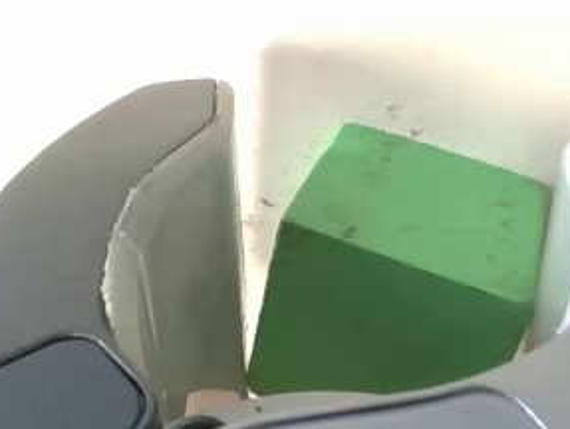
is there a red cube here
No.

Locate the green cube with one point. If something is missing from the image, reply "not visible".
(392, 269)

